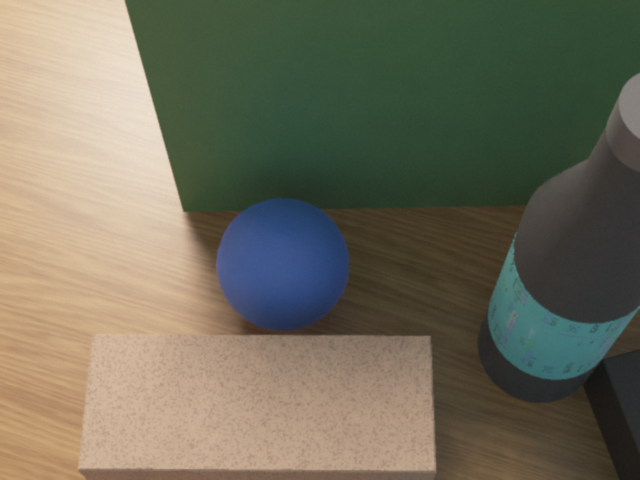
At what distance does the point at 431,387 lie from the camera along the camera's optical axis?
1.532 feet

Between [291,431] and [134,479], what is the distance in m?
0.075

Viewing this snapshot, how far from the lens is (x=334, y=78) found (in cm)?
46.2

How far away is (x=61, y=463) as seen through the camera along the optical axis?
519mm

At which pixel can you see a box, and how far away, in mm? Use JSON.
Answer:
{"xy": [258, 408], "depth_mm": 463}

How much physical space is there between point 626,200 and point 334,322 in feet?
0.722

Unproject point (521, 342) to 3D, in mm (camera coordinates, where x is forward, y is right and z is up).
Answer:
(472, 91, -46)

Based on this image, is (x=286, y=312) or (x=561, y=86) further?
(x=286, y=312)

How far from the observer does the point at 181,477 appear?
1.522 ft

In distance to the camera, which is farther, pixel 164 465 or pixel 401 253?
pixel 401 253

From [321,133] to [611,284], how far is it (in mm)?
167

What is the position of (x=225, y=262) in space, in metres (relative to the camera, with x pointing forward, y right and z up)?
(0.508, -0.046, -0.011)

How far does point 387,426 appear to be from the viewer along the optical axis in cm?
46.0

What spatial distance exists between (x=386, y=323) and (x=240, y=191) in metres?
0.104

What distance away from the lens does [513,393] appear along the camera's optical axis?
0.528m

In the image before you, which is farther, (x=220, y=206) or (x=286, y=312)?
(x=220, y=206)

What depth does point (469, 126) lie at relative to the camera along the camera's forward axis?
50.1cm

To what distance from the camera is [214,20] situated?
423 millimetres
